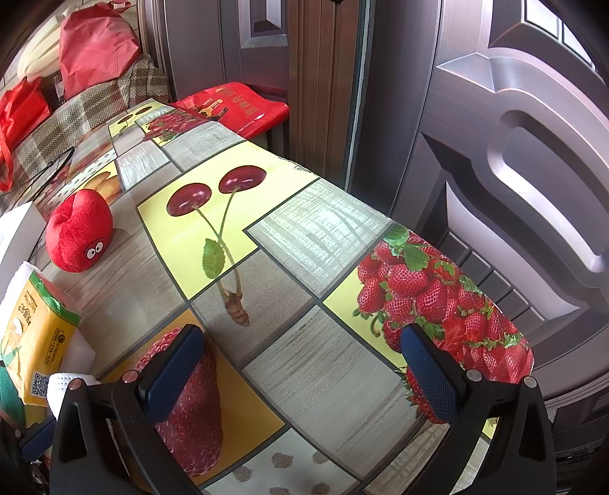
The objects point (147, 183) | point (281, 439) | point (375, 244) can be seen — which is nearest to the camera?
point (281, 439)

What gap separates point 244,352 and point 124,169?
0.841ft

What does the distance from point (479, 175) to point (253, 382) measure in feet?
1.212

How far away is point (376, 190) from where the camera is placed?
0.432 metres

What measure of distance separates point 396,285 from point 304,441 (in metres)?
0.090

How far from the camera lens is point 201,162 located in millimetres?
193

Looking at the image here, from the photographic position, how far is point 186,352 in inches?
3.38

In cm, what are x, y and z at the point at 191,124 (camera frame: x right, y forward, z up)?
(-14.3, 24.4, 17.2)

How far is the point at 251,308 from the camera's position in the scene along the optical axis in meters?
0.116

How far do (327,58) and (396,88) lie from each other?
129mm

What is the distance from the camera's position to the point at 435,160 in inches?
11.97

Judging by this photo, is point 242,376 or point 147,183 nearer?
point 242,376

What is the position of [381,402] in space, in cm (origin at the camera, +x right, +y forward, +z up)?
(3.6, 8.8, -6.6)

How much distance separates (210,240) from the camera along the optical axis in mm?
141

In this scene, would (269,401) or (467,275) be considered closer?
(269,401)

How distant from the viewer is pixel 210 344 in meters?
0.105

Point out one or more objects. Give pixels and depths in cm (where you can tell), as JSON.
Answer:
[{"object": "plaid-covered seat", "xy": [76, 114]}, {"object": "red bag", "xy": [232, 110], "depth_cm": 49.4}, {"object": "dark door", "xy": [514, 152]}]

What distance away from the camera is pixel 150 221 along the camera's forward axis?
0.154 meters
